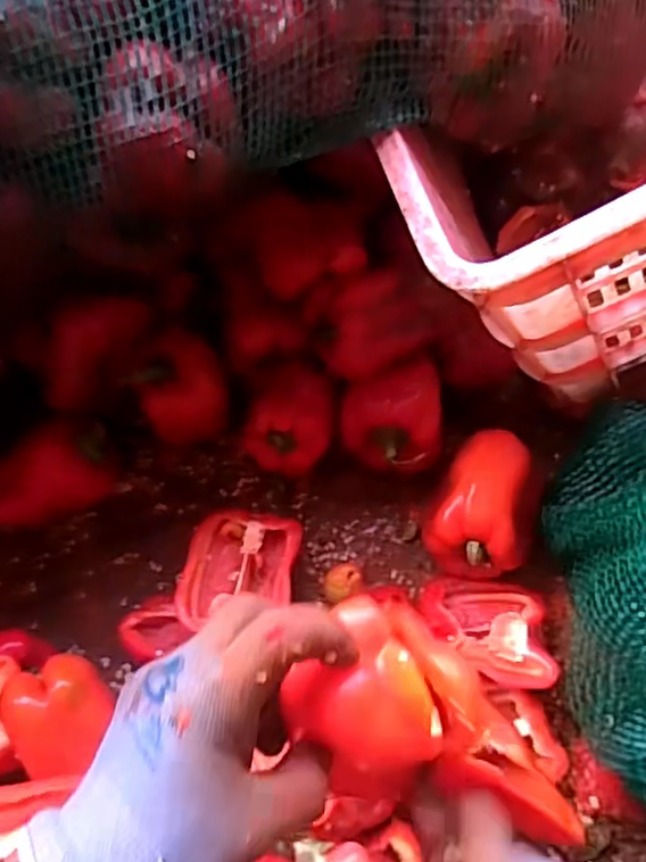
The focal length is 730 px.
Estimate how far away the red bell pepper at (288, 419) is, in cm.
58.0
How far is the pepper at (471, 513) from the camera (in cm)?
55.3
